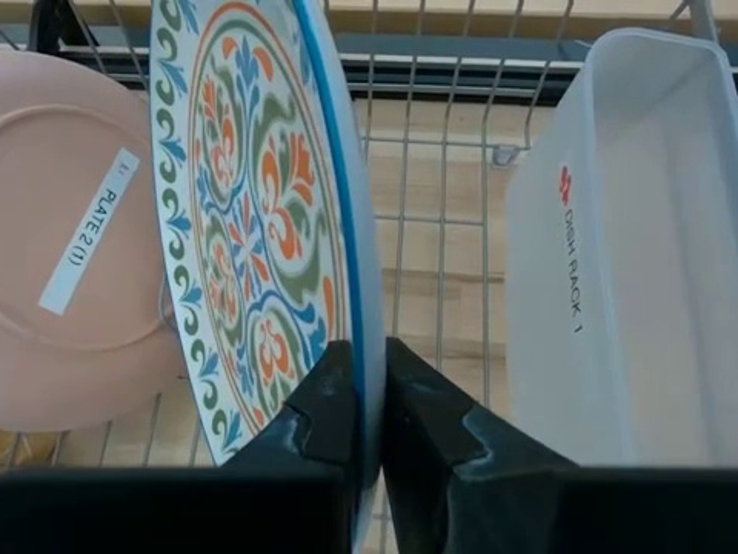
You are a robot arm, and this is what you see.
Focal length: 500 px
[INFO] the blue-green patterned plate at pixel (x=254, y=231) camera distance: 0.16 m
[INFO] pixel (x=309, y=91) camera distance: 0.12 m
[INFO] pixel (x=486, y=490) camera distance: 0.05 m
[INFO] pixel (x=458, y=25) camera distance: 0.42 m
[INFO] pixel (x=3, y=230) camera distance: 0.19 m
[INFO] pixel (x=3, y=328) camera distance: 0.18 m
